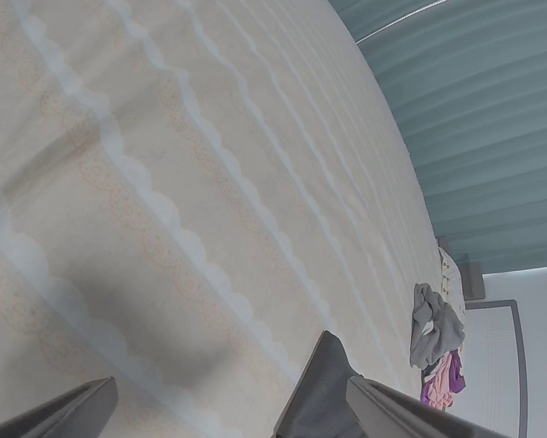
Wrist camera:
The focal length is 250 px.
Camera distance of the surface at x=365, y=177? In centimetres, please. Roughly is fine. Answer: 46
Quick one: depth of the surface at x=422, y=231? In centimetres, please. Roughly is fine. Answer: 94
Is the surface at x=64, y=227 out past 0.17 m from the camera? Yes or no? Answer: No
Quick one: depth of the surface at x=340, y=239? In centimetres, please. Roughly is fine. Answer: 32
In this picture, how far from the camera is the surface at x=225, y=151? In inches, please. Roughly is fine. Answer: 8
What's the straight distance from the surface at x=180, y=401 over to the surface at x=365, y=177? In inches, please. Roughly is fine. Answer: 18
